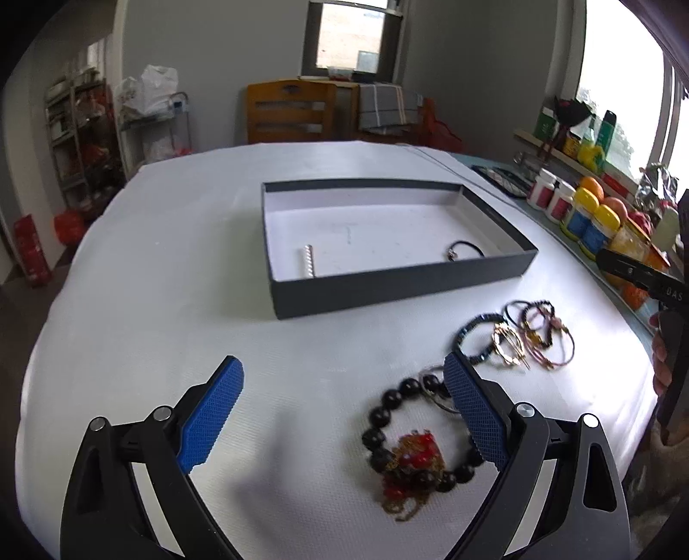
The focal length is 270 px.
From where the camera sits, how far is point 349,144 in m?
0.579

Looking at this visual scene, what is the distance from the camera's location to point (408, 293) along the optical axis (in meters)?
0.226

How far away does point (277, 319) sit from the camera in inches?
8.00

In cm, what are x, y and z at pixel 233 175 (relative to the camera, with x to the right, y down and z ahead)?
(-19.0, -18.7, 39.7)

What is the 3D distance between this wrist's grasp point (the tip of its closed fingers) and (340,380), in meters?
0.052

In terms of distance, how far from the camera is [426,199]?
1.199 feet

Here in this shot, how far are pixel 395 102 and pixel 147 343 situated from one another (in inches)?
51.32

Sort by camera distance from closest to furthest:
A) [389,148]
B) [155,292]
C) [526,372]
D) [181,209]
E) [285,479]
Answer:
[285,479], [526,372], [155,292], [181,209], [389,148]

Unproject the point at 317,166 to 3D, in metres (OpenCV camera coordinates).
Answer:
(-0.049, -0.214, 0.444)

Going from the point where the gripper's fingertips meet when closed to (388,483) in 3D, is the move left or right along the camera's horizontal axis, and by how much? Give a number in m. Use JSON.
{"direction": "right", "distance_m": 0.025}

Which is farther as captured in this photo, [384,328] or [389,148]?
[389,148]

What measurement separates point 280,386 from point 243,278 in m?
0.111

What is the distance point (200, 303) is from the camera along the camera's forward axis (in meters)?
0.204

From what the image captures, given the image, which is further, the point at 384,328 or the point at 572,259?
the point at 572,259

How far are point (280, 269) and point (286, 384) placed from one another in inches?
4.40

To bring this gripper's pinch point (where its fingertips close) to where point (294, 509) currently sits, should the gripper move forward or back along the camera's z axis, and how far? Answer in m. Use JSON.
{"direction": "back", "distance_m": 0.023}

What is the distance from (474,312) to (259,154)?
19.32 inches

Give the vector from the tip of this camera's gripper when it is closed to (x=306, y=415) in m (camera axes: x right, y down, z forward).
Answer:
(-0.024, 0.048, 0.022)

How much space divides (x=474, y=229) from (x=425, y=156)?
34.1 centimetres

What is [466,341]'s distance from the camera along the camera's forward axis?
205 millimetres

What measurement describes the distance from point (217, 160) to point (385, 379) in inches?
20.15

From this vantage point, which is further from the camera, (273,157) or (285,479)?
(273,157)

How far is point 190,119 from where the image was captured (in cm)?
91.8

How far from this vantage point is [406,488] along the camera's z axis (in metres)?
0.113

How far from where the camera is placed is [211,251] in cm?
25.3

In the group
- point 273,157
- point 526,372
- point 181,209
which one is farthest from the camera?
point 273,157

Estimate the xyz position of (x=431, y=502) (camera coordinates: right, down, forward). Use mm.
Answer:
(53, 131, 114)
